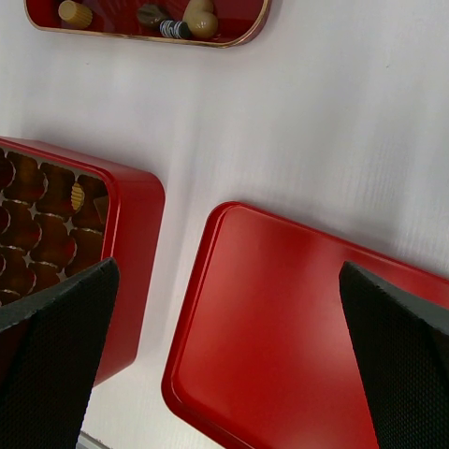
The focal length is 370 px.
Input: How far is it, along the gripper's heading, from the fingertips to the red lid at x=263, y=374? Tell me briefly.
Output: The red lid at x=263, y=374: 0.007 m.
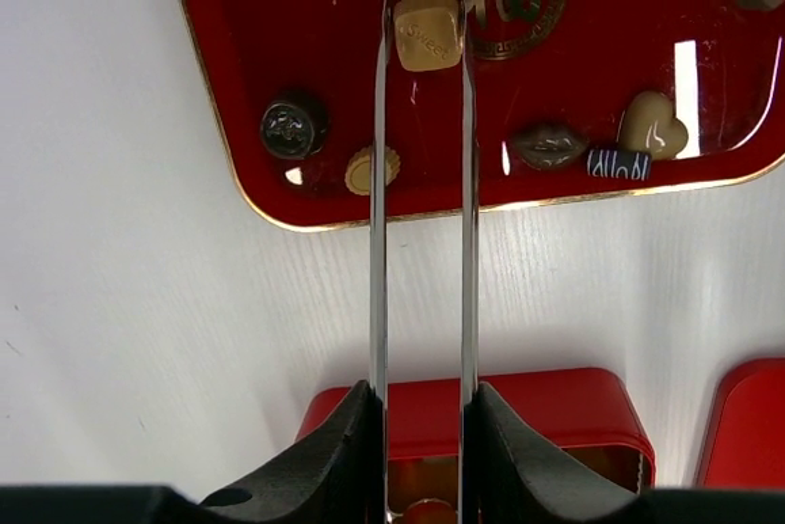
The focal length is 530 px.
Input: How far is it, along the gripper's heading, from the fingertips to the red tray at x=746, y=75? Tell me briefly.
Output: The red tray at x=746, y=75: 0.135 m.
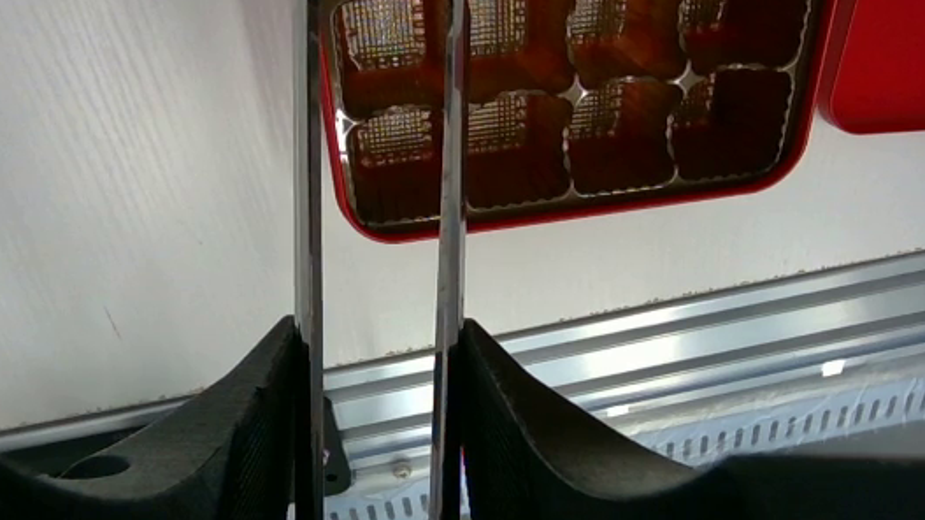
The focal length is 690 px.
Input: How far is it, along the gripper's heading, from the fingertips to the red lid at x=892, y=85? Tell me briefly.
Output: The red lid at x=892, y=85: 0.178 m.
